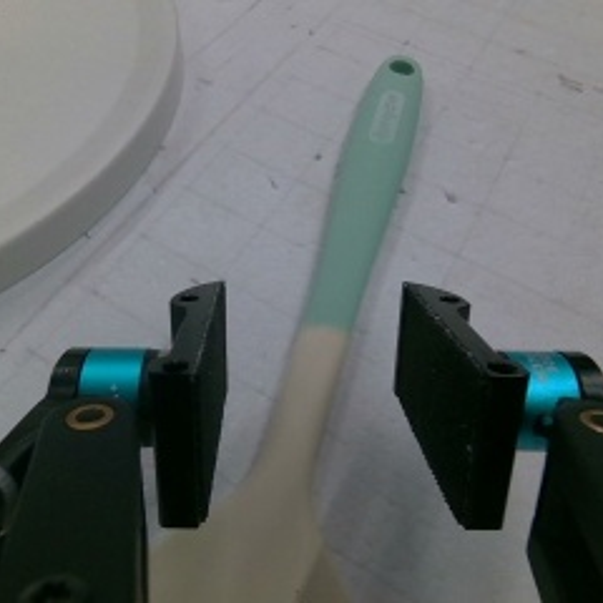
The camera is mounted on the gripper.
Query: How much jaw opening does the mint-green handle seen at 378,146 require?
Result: 1.6cm or so.
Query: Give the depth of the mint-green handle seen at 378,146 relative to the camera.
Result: Approximately 15.7cm.
